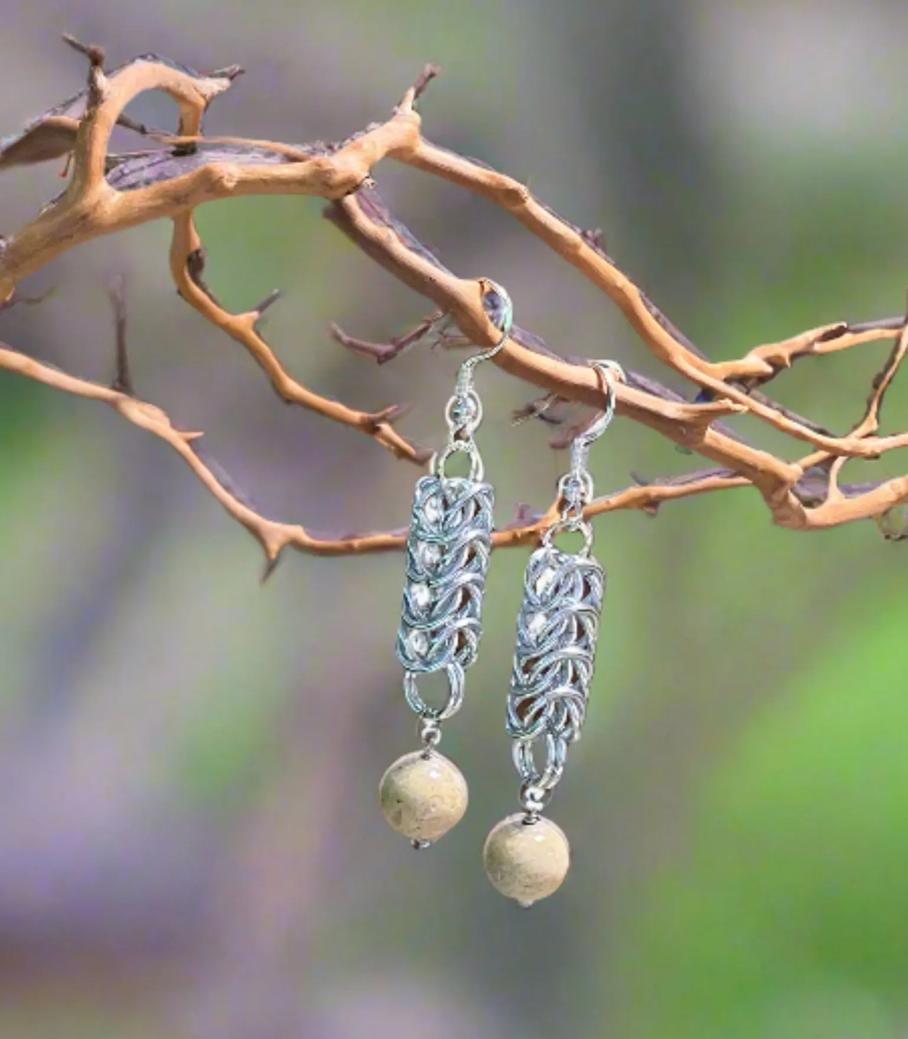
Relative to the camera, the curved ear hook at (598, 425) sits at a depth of 5.9 inches.
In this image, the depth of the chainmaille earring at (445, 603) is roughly 5.9 inches.
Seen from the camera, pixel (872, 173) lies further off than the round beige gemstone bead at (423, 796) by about 1.6 inches.
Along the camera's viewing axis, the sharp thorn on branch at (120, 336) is 6.7 inches out.
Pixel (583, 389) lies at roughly 6.0 inches from the camera.
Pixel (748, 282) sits 7.5 inches from the camera.
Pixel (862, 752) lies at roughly 8.0 inches from the camera.
